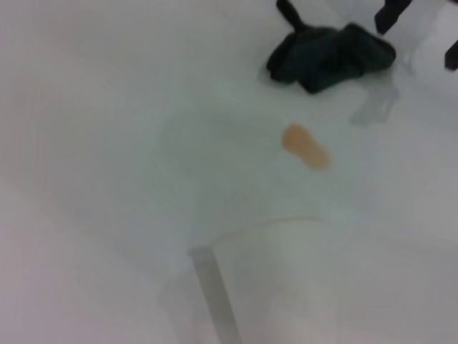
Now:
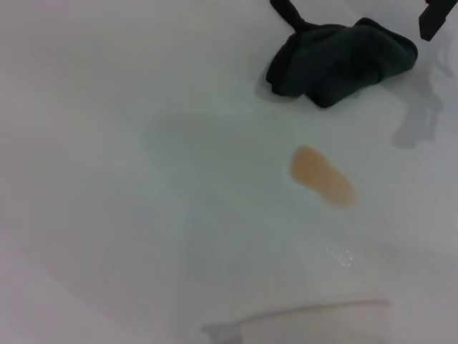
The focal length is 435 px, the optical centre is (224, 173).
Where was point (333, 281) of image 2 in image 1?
[306, 224]
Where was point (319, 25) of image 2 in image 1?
[315, 27]
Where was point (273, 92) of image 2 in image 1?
[272, 77]
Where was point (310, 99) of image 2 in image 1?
[302, 86]
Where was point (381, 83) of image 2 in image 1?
[362, 76]
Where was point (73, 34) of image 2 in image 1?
[113, 23]
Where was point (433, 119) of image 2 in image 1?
[403, 109]
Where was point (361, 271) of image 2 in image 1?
[329, 219]
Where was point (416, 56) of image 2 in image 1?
[394, 56]
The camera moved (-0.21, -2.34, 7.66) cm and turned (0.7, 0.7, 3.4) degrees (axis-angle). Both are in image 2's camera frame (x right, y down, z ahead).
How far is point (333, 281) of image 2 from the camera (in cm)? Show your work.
Same point in image 1: (306, 224)
Lens distortion: small
With the camera's turn undone = (306, 224) rotated by (-0.7, -0.7, -3.4) degrees = (304, 224)
Parallax in y = 224 - 281 = -57 px
Pixels from centre = 224 - 173 = 51 px
Depth = (focal length × move down - pixels from centre × move ahead) / parallax = (435 × (-2.34) - 51 × 7.66) / (-57) = (-1017.9 - 390.66) / (-57) = -1408.56 / (-57) = 24.7 cm
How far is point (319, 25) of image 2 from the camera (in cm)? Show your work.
Same point in image 1: (315, 27)
Lens distortion: small
With the camera's turn undone = (315, 27) rotated by (-0.7, -0.7, -3.4) degrees = (301, 28)
Parallax in x = 301 - 319 = -18 px
Pixels from centre = 301 - 224 = 77 px
Depth = (focal length × move right - pixels from centre × move ahead) / parallax = (435 × (-0.21) - 77 × 7.66) / (-18) = (-91.35 - 589.82) / (-18) = -681.17 / (-18) = 37.8 cm
